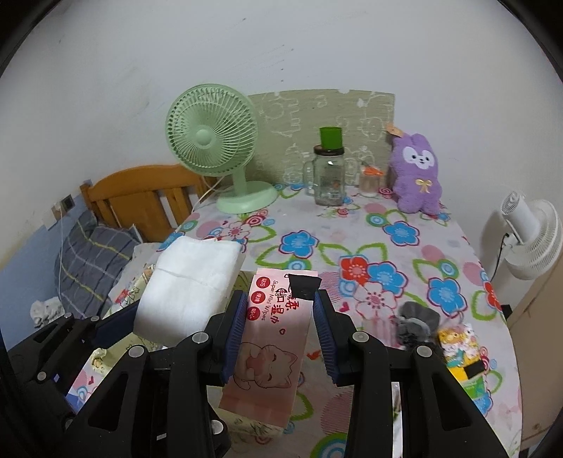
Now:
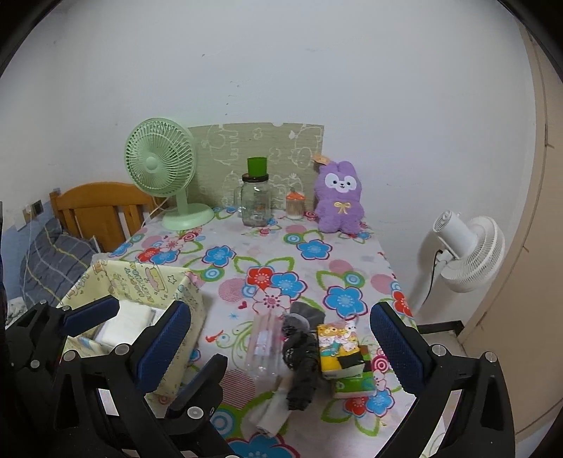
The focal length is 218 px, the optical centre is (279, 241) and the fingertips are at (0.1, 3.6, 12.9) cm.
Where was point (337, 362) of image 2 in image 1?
[464, 373]
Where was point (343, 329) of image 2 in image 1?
[463, 334]
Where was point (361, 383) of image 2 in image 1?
[475, 389]
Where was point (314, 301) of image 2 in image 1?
[419, 297]
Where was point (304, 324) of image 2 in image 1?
[424, 330]
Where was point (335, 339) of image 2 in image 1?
[458, 346]
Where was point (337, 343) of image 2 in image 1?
[461, 351]
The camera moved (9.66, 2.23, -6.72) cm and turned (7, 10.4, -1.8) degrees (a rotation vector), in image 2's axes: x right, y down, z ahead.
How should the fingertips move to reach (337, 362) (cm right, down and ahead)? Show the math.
Same point in image 1: (464, 373)
Lens distortion: too large to triangulate
Estimated depth ≈ 21.1 cm
Right of the camera ≈ 6.5 cm
Down from the camera ≈ 13.6 cm
From the fingertips = (right, down, depth) - fingertips = (6.5, 13.6, 21.1) - (0.1, 3.6, 12.9) = (6.4, 10.0, 8.2) cm
Is that point where the fingertips would close? no
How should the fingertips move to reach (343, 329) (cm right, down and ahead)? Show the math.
Same point in image 1: (463, 334)
Lens distortion: too large to triangulate
Estimated depth ≈ 25.6 cm
Right of the camera ≈ 8.2 cm
Down from the camera ≈ 11.4 cm
From the fingertips = (right, down, depth) - fingertips = (8.2, 11.4, 25.6) - (0.1, 3.6, 12.9) = (8.1, 7.8, 12.7) cm
Is that point where the fingertips would close? no
